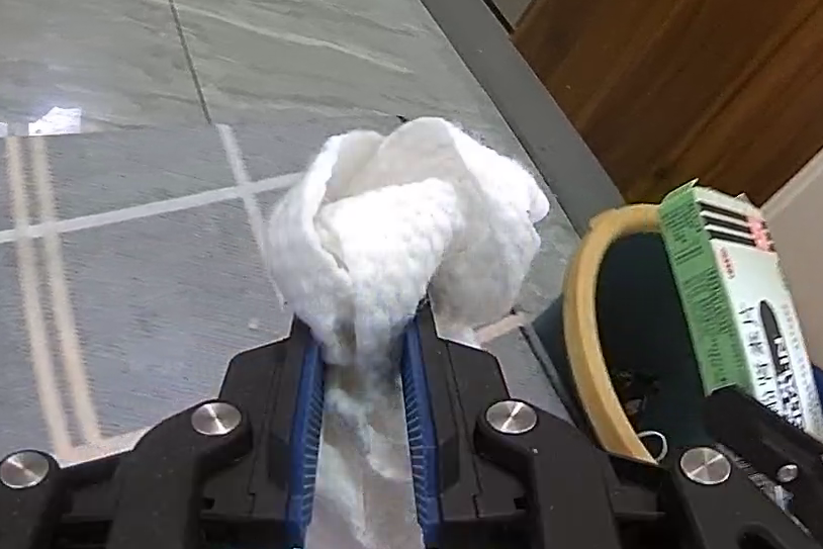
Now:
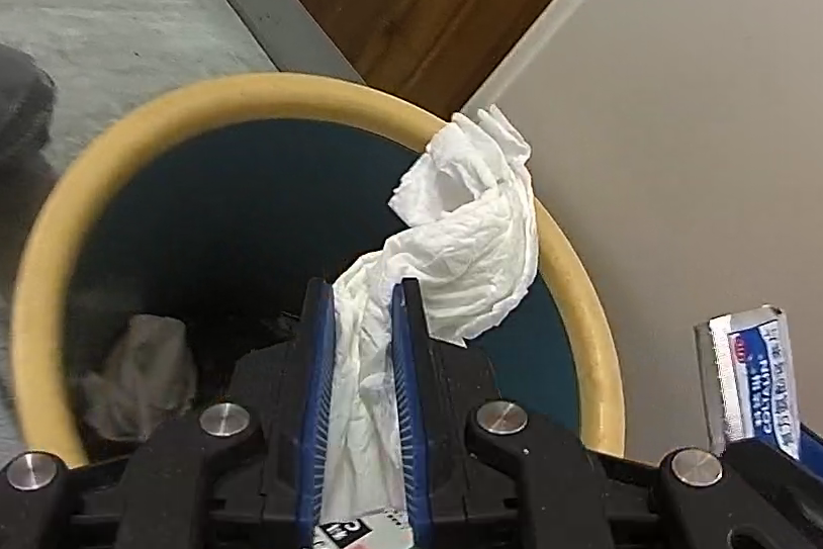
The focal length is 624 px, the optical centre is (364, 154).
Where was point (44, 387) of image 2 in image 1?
[598, 359]
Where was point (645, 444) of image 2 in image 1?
hidden
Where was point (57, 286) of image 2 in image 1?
[593, 309]
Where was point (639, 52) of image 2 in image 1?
out of view
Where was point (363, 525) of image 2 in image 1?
hidden
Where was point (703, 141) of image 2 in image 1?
out of view
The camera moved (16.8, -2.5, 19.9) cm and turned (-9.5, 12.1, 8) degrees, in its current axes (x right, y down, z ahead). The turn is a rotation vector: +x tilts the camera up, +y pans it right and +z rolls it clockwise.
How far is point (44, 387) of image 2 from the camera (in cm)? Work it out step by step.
In image 1: (598, 359)
Lens distortion: too large to triangulate
Depth ≈ 16.1 cm
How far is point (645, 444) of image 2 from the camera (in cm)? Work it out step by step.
In image 1: hidden, so can't triangulate
Depth ≈ 33.2 cm
